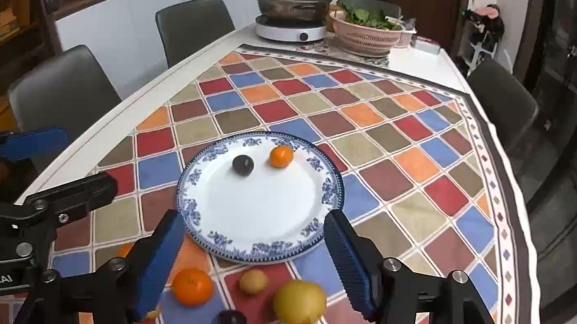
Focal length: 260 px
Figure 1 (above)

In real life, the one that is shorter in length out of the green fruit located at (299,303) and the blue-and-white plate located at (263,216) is the green fruit.
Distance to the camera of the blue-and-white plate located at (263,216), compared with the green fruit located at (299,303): farther.
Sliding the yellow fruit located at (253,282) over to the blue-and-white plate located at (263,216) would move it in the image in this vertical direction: up.
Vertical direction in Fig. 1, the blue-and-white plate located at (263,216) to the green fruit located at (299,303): down.
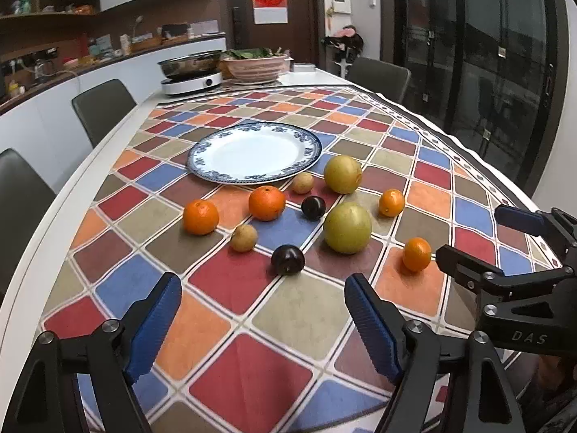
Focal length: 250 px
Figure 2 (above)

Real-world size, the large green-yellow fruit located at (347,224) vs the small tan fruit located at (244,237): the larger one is the large green-yellow fruit.
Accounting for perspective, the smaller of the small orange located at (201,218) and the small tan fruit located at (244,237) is the small tan fruit.
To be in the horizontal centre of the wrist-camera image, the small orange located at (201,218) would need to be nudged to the right.
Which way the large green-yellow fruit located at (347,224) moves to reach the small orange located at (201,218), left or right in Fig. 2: left.
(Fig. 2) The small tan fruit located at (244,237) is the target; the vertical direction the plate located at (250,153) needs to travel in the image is down.
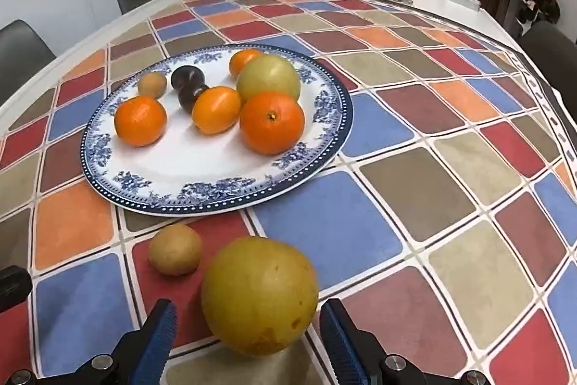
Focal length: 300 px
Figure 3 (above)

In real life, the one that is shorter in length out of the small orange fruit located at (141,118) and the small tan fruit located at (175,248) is the small tan fruit.
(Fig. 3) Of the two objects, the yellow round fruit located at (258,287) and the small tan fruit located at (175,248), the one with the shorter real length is the small tan fruit.
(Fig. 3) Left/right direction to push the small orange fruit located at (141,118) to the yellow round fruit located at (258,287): right.
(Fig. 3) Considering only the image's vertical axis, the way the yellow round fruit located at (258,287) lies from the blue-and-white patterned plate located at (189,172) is down.
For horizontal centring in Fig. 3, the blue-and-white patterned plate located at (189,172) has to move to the right.
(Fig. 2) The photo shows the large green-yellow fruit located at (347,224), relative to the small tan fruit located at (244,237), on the right.
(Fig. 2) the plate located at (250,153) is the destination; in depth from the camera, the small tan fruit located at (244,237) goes farther
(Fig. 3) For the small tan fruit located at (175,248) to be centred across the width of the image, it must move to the right.
